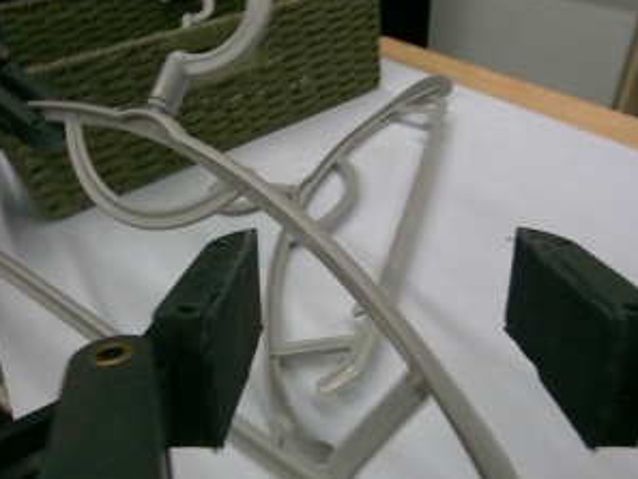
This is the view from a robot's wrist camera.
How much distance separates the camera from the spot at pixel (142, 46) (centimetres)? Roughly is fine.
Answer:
Somewhere near 38 centimetres.
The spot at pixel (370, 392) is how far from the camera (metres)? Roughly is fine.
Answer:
Roughly 0.26 metres from the viewpoint.
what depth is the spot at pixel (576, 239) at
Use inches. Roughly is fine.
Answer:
Estimated at 13 inches.
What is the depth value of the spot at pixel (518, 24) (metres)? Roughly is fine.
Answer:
It's roughly 1.47 metres from the lens.
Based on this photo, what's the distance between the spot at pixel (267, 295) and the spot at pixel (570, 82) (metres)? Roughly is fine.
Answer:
Just about 1.49 metres.
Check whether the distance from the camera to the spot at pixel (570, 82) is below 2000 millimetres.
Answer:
Yep.
